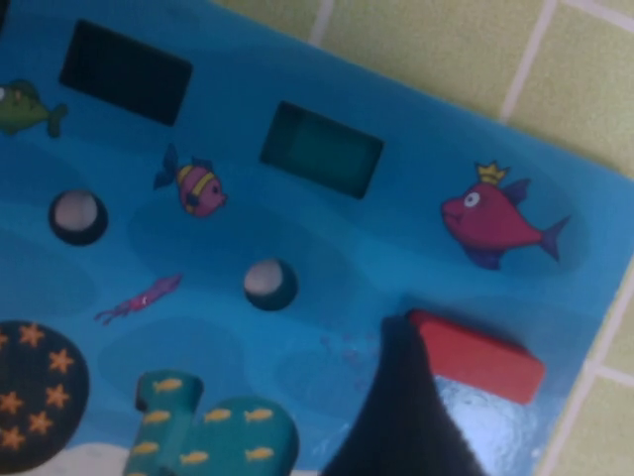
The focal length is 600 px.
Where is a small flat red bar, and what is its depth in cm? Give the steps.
Position in the image: (476, 356)
Opposite edges: (463, 382), (482, 332)
Apparent size = √((482 - 463)² + (382 - 332)²) = 53 px
Physical size ≈ 1.3 cm
Distance = focal length × physical size / apparent size = 600 × 1.3 / 53 = 14.7 cm
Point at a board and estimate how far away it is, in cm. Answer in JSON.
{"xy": [297, 248], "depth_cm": 14.8}
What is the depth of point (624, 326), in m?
0.160
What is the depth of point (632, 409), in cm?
16.4
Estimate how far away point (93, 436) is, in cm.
15.3
